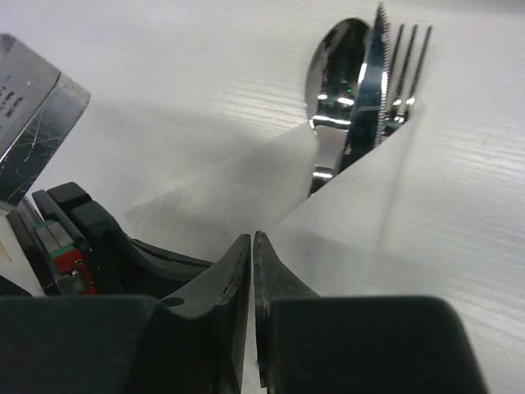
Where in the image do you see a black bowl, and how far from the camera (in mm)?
I can't tell, because I don't see any black bowl.

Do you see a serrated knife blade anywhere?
yes

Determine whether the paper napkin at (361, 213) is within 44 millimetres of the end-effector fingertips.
no

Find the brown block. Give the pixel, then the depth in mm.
This photo doesn't show any brown block.

